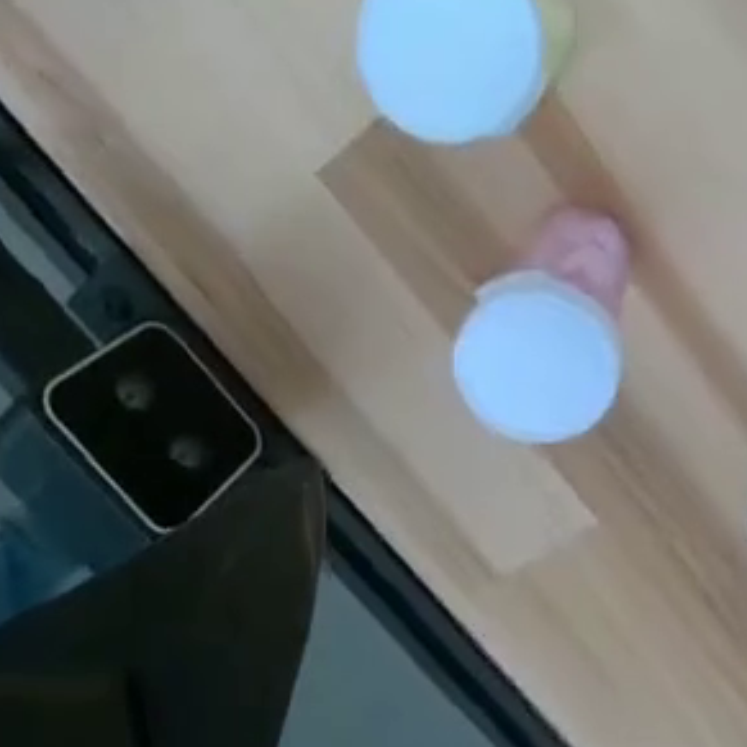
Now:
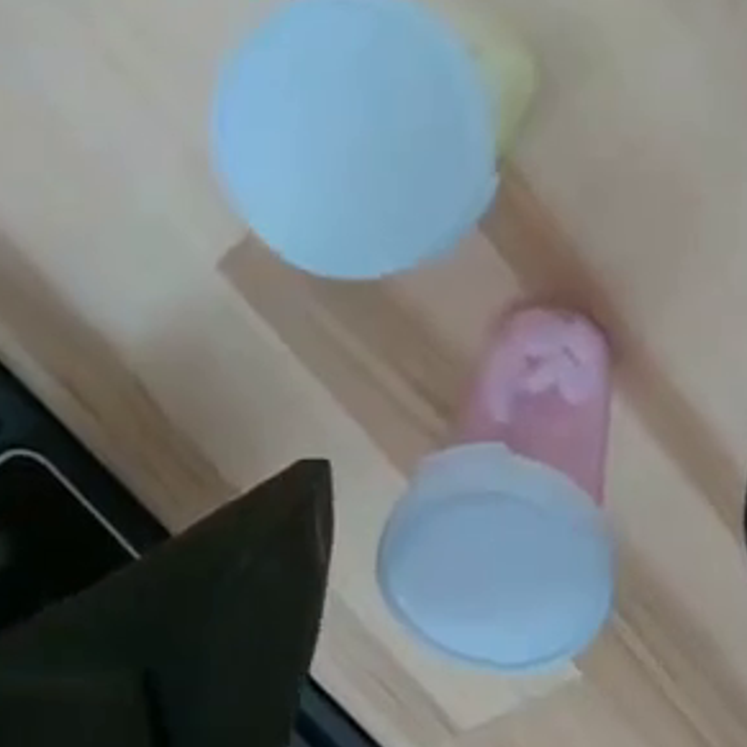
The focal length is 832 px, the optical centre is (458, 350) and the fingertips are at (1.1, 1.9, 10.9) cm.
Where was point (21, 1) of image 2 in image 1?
out of view
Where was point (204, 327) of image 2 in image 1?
[303, 225]
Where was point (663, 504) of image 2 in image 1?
[669, 378]
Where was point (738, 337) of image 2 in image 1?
[730, 237]
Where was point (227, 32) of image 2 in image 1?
out of view
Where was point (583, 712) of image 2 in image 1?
[603, 561]
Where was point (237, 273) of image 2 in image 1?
[332, 180]
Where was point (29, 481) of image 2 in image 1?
[160, 347]
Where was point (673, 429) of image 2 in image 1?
[679, 315]
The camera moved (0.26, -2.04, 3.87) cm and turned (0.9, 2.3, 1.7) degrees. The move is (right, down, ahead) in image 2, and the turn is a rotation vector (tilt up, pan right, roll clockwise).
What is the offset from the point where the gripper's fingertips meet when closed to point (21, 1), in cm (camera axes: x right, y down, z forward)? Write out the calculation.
Match in image 1: out of view, so can't triangulate
Depth by eye: about 13.8 cm
Right of the camera = (x - centre x) * depth / focal length = (21 - 458) * 13.8 / 832 = -7.2 cm
Down from the camera = (y - centre y) * depth / focal length = (1 - 350) * 13.8 / 832 = -5.8 cm
From the fingertips = (right, down, depth) - fingertips = (-7.2, -5.8, 13.8) - (1.1, 1.9, 10.9) = (-8.3, -7.7, 2.9) cm
Is that point where the fingertips would close? no
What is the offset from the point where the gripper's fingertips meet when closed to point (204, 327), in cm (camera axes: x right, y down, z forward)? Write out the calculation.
Match in image 1: (303, 225)
Lens distortion: small
Corrected for the turn = (303, 225) rotated by (-0.9, -2.3, -1.7) degrees = (265, 243)
Shift in y = 243 - 327 = -84 px
Pixels from centre = 243 - 350 = -107 px
Depth = (focal length * move down - pixels from centre * move ahead) / shift = (832 * (-2.04) - (-107) * 3.87) / (-84) = (-1697.28 - (-414.09)) / (-84) = -1283.19 / (-84) = 15.3 cm
Right of the camera = (x - centre x) * depth / focal length = (204 - 458) * 15.3 / 832 = -4.7 cm
Down from the camera = (y - centre y) * depth / focal length = (327 - 350) * 15.3 / 832 = -0.4 cm
From the fingertips = (right, down, depth) - fingertips = (-4.7, -0.4, 15.3) - (1.1, 1.9, 10.9) = (-5.8, -2.3, 4.4) cm
Is that point where the fingertips would close? no
